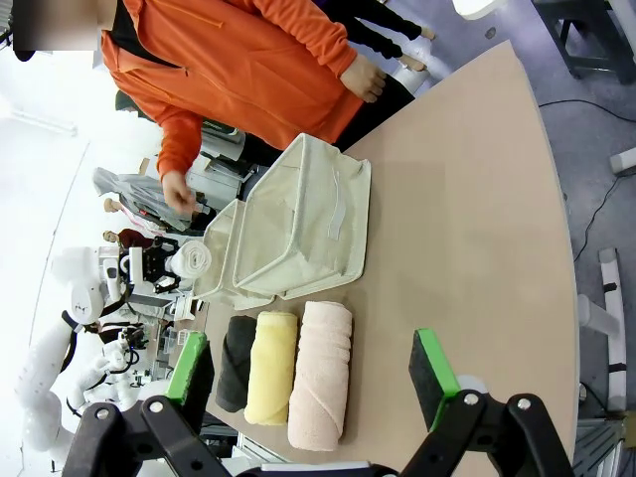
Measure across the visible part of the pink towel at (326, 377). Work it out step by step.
True size: about 7.5 cm
Opposite edges: (296, 373), (348, 380)
Apparent size = sqrt((348 - 296)^2 + (380 - 373)^2) = 52 px
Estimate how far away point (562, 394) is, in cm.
24.7
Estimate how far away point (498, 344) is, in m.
0.324
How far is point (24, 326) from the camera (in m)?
3.595
